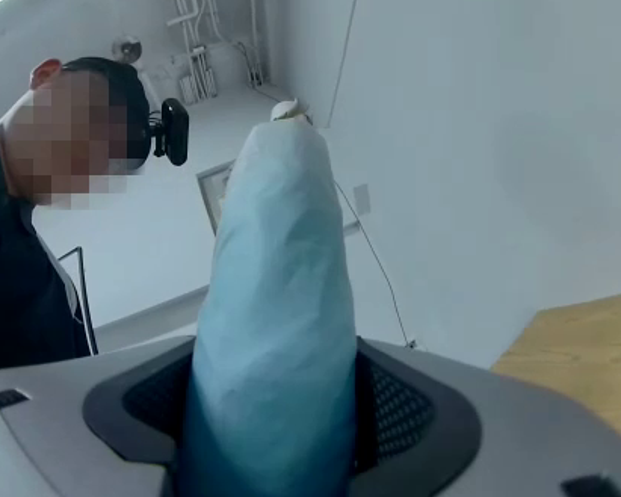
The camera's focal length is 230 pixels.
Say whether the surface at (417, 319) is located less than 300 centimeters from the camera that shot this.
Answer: yes
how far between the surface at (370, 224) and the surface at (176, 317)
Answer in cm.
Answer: Estimated: 136.2 centimeters.
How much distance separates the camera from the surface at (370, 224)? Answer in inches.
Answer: The camera is 57.2 inches from the surface at (370, 224).
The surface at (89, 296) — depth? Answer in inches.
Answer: The camera is 42.7 inches from the surface at (89, 296).
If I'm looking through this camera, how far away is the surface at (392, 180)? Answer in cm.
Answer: 113.4 centimeters from the camera.
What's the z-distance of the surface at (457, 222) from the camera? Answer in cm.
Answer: Estimated at 87.8 centimeters.
